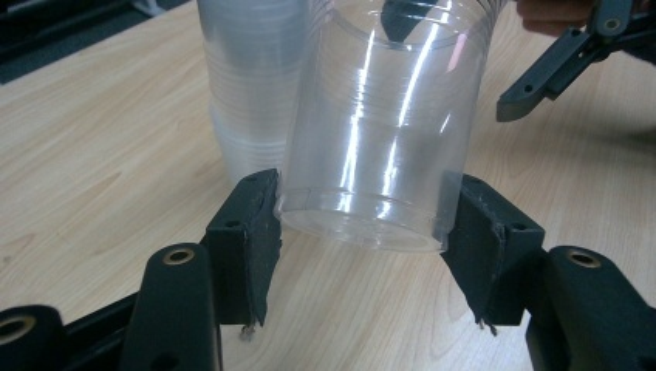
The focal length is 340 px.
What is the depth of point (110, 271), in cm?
22.9
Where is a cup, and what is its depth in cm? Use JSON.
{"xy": [379, 139], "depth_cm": 8.0}
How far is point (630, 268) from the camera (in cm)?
24.6
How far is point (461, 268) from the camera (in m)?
0.090
